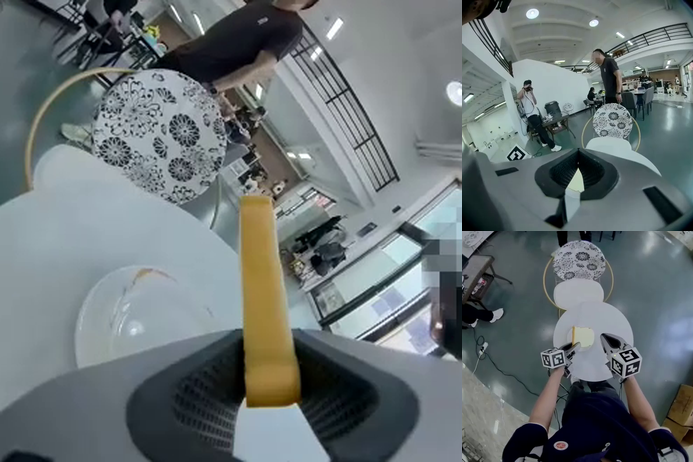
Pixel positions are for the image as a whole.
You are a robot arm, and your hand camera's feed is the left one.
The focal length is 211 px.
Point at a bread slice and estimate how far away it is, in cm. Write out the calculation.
Pixel: (258, 279)
Endpoints: (243, 301), (286, 300)
Span in the image = √((286 - 243)² + (301 - 300)²) = 43 px
Actual span ≈ 2.2 cm
Depth = focal length × actual span / span in the image = 211 × 2.2 / 43 = 10.8 cm
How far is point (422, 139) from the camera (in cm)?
474.2
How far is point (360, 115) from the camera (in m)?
4.61
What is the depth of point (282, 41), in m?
0.87
